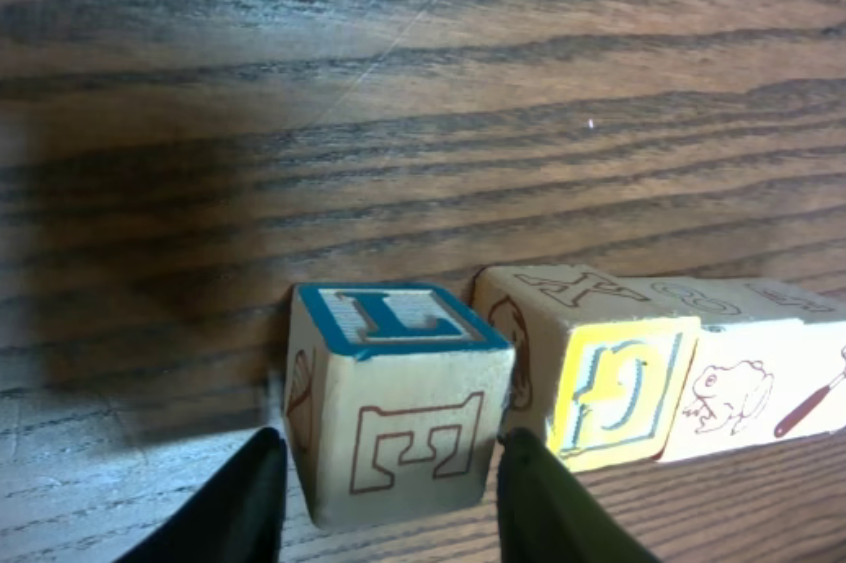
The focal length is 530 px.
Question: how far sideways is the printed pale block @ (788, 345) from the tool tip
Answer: 0.082 m to the right

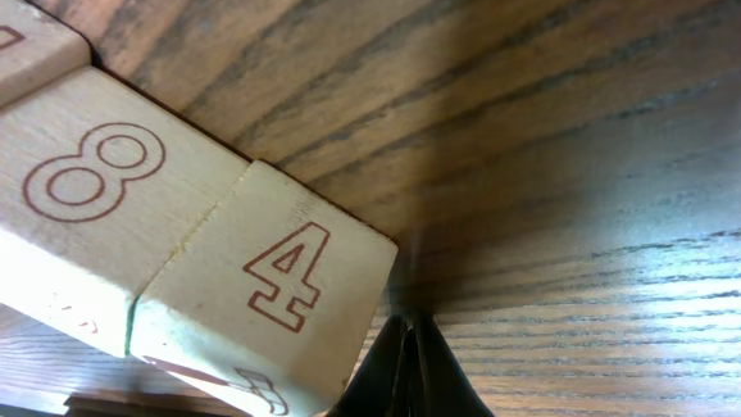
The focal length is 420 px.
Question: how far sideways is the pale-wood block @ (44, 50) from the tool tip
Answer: 0.054 m to the left

